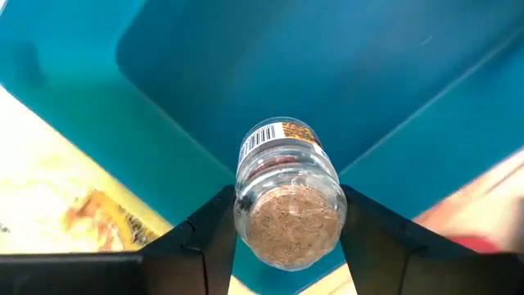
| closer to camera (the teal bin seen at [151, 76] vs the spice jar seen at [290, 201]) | the spice jar |
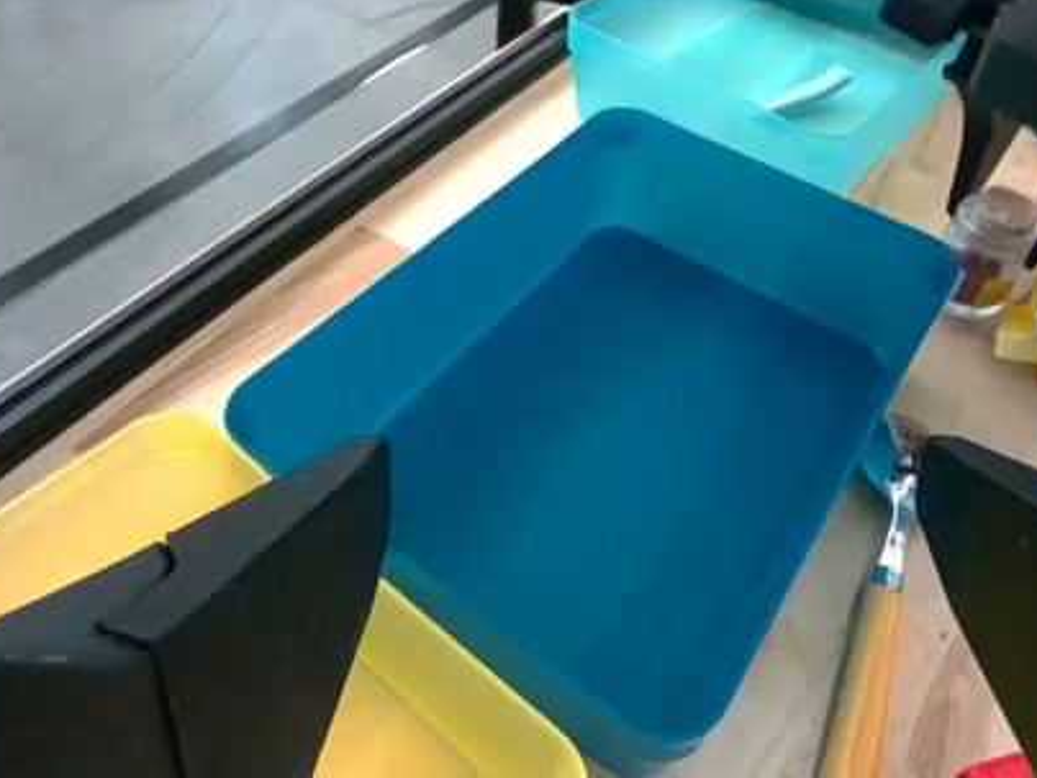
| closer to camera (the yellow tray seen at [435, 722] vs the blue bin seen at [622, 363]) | the yellow tray |
